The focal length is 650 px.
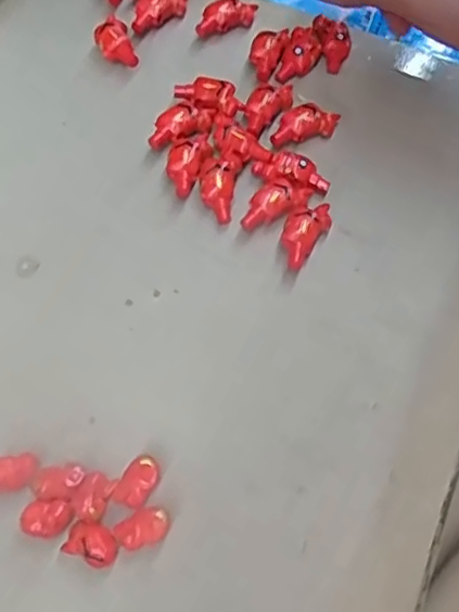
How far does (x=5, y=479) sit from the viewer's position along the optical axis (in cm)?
26.7

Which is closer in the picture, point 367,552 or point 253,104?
point 367,552

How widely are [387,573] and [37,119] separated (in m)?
0.279

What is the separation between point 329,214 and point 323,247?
0.018 m

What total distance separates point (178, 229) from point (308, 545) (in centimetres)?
15.5

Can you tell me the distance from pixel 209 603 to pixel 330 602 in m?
0.047

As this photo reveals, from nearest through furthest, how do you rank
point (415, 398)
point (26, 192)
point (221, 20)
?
point (415, 398)
point (26, 192)
point (221, 20)

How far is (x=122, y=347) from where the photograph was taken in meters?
0.296

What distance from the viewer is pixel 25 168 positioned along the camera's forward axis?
335mm

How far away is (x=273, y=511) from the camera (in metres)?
0.269

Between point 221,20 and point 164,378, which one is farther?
point 221,20

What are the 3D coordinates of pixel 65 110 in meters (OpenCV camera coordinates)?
(-0.087, -0.104, 0.349)

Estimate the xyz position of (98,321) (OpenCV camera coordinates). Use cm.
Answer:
(-5.9, 0.7, 29.9)

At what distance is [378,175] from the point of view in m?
0.338

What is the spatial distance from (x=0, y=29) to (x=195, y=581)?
313 mm

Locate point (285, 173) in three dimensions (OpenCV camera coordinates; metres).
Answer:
(0.028, -0.066, 0.321)

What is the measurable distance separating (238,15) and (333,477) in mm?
256

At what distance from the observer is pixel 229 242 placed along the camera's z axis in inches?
12.50

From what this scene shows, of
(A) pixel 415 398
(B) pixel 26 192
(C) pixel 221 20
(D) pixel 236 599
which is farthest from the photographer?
(C) pixel 221 20

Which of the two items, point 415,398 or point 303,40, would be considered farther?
point 303,40

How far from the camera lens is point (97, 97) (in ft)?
1.150

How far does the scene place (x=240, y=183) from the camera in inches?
13.05

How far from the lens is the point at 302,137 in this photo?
0.334 metres
